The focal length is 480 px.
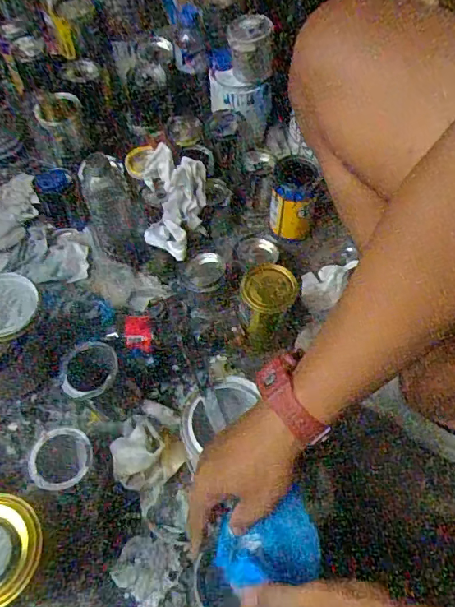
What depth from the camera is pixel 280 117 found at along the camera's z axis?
856 mm

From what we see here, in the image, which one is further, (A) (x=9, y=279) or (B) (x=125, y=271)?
(B) (x=125, y=271)

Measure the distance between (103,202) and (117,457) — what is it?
421 millimetres

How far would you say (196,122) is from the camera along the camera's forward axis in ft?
2.78

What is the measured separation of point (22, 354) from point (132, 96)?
1.515ft

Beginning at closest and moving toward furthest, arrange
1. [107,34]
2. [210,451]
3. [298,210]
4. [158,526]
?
[210,451] → [158,526] → [298,210] → [107,34]

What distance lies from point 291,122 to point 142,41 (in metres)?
0.31

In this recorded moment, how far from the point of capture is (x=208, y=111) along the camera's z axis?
2.750ft

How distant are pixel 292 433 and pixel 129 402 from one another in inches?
12.74

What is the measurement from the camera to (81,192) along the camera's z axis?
795 millimetres

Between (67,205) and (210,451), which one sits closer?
(210,451)

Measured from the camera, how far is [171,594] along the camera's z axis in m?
0.56

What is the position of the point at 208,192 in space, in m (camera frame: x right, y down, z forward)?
(-0.031, -0.175, 0.758)

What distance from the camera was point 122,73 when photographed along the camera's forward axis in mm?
804

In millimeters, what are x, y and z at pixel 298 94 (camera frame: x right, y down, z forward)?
(66, -194, 444)

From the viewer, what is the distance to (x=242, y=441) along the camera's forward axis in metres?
0.40

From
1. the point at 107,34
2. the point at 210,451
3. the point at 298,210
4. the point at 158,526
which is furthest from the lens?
the point at 107,34

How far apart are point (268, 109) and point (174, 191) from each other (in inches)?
10.10

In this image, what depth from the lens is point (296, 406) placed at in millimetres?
380

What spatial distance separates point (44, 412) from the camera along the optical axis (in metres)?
0.67

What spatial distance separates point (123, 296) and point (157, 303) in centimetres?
5.7

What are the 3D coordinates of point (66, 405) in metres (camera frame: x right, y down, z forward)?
(-0.226, 0.143, 0.674)
